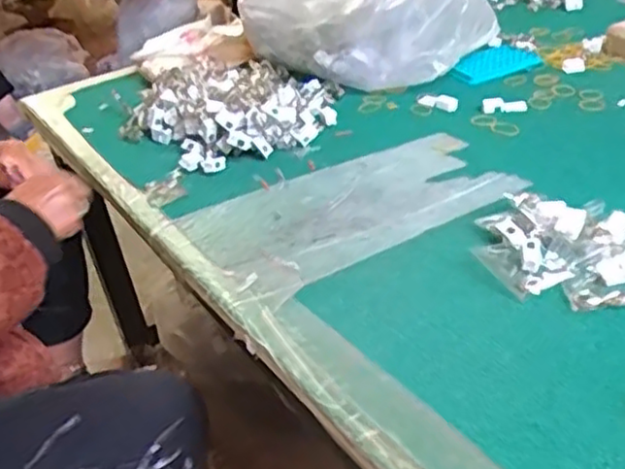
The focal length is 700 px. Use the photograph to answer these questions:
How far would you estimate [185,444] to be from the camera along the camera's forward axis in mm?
687

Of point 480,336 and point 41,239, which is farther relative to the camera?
point 41,239

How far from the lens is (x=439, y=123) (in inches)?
36.06

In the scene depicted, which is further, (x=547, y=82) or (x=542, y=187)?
(x=547, y=82)

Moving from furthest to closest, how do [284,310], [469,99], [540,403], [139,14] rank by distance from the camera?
[139,14] → [469,99] → [284,310] → [540,403]

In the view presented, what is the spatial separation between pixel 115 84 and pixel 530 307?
0.811m

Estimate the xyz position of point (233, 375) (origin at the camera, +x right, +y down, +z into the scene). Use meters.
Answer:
(-0.129, 0.231, 1.146)

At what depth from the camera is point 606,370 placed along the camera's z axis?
51.1cm

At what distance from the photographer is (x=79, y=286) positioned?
1.101m

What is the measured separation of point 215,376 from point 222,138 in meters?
0.438

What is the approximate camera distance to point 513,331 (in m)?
0.557

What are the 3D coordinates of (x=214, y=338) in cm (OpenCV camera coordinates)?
(-15.4, 16.5, 110.9)

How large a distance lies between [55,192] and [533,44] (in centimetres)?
76.1

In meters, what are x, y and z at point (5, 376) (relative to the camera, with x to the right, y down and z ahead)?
(-0.347, 0.160, 0.794)

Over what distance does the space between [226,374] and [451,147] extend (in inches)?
21.12

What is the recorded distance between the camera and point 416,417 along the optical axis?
495 millimetres

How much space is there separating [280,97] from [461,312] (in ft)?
1.420

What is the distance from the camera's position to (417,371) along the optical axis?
1.752 ft

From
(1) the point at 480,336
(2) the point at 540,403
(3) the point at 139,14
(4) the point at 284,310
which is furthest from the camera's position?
(3) the point at 139,14

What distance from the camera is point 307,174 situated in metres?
0.839

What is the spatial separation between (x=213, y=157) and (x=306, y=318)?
0.333 metres

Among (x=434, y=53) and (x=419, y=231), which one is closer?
(x=419, y=231)

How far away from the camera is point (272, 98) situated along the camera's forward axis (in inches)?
35.32
